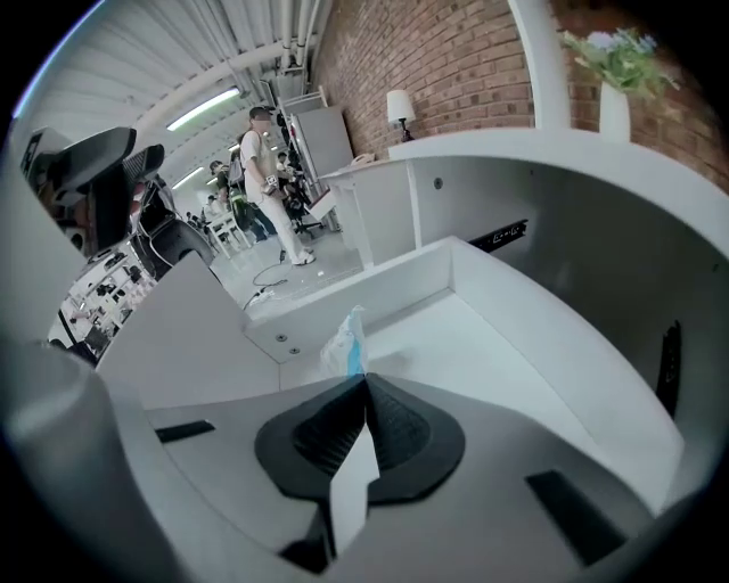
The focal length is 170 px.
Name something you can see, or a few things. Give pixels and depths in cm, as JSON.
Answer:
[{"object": "open white drawer", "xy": [399, 285], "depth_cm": 21.9}]

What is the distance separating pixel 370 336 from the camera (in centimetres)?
23.2

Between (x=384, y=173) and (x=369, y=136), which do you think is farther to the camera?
(x=369, y=136)

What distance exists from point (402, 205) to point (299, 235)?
7.081 feet

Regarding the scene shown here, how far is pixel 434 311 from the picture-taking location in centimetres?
23.6

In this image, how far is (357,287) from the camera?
7.88 inches

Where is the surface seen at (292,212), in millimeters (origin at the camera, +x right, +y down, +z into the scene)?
(-1040, -1076, 2146)

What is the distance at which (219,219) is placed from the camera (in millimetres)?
2623

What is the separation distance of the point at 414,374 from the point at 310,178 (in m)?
2.31

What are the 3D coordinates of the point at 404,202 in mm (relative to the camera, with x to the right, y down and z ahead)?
(182, -427, 771)

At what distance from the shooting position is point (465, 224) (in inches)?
9.47

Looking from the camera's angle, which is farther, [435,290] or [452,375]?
[435,290]

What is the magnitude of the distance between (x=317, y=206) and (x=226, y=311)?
4.881 feet

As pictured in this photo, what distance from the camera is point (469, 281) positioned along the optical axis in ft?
0.68

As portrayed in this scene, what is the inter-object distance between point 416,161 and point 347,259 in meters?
1.49

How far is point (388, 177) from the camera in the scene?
26.76 inches

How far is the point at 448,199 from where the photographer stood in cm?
20.8

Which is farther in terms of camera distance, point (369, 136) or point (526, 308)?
point (369, 136)
